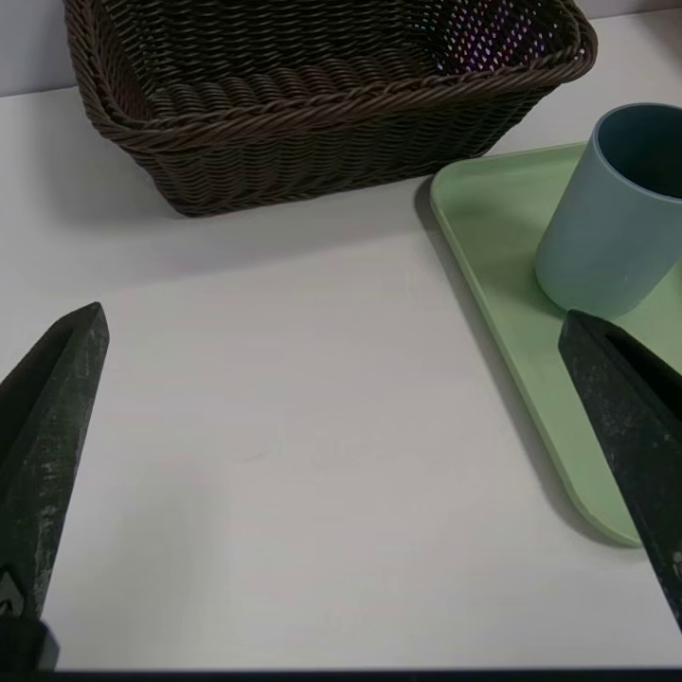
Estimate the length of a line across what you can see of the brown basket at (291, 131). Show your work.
Actual size ≈ 26.4 cm
Edge pixels: (85, 107), (530, 107)
Size in pixels = 530 - 85 = 445 px
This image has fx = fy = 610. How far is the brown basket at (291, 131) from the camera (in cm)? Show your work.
Distance = focal length × actual size / size in pixels = 610 × 26.4 / 445 = 36.2 cm
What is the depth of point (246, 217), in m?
0.411
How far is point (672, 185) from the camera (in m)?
0.325
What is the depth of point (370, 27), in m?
0.476
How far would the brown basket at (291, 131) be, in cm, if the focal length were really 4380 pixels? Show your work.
Distance = focal length × actual size / size in pixels = 4380 × 26.4 / 445 = 259.8 cm
